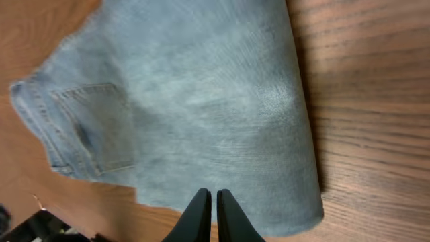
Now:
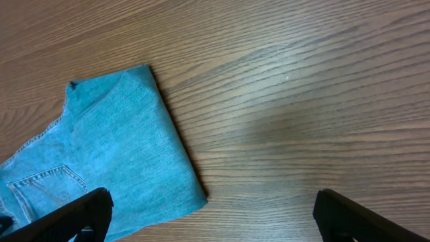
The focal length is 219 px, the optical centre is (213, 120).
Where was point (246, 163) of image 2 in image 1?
[379, 137]
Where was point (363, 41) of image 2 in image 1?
out of view
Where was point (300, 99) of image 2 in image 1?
out of view
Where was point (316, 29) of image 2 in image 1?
out of view
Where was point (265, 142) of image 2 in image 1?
out of view
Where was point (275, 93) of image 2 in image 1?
out of view
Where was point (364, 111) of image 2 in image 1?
out of view
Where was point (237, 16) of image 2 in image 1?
out of view
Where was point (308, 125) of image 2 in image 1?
out of view
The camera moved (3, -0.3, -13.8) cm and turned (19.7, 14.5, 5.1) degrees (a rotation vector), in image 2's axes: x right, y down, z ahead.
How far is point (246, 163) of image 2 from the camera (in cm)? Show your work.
Match in image 1: (379, 137)
Lens distortion: small
Corrected for the turn = (379, 137) rotated by (-19.7, -14.5, -5.1) degrees = (316, 198)
Parallax in x = 316 - 246 = 70 px
Pixels from centre = 316 - 213 = 103 px
Depth = (focal length * move right - pixels from centre * move ahead) / parallax = (219 * 3 - 103 * (-13.8)) / 70 = (657 - (-1421.4)) / 70 = 2078.4 / 70 = 29.7 cm
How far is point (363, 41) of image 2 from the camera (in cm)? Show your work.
Match in image 1: out of view, so can't triangulate
Depth: about 24.2 cm
